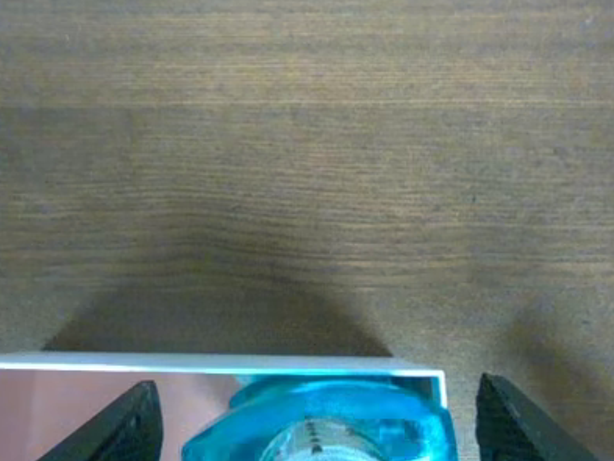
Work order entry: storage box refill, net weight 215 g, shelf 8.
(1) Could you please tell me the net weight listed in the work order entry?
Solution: 215 g
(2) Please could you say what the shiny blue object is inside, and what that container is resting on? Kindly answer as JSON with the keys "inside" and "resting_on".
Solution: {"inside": "white-rimmed box", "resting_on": "wooden surface"}
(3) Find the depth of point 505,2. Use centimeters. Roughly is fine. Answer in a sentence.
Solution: From the viewpoint of this photo, point 505,2 is 31 centimetres away.
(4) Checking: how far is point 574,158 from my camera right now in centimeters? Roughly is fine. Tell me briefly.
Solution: Measured from the camera, point 574,158 is 29 centimetres away.
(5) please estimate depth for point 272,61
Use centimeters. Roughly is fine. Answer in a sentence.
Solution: From the viewpoint of this photo, point 272,61 is 30 centimetres away.
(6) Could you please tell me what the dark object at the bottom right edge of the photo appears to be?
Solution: It appears to be one of the gripper's black fingers.
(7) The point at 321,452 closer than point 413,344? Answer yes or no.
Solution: Yes.
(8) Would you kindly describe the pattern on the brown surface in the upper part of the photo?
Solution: It has a wood grain of fine streaks running from side to side.
